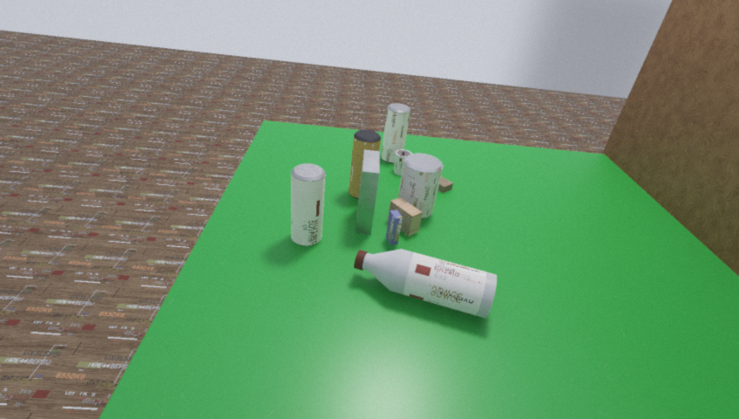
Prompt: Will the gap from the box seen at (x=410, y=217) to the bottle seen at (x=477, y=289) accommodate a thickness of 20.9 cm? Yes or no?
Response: No

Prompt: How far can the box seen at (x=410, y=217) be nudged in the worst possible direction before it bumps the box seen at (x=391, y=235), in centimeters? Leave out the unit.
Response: 2.6

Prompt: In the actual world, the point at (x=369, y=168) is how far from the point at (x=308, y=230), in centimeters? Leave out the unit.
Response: 14.4

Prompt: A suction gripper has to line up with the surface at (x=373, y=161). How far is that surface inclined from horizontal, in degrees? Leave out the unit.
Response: 0

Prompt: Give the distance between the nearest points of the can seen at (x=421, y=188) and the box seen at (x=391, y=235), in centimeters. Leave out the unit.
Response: 7.1

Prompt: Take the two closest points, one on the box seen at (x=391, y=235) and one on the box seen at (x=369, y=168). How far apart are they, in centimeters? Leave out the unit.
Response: 2.7

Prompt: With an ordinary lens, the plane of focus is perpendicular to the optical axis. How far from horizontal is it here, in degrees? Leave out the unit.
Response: 57

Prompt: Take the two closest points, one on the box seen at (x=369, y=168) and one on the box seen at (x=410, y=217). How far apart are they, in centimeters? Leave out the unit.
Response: 3.1

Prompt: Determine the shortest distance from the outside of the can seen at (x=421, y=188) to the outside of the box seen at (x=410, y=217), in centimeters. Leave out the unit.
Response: 1.0

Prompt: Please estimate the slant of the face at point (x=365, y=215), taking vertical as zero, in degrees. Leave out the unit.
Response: 0

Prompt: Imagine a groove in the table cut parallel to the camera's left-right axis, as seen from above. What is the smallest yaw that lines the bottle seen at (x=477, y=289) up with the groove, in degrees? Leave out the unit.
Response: 17

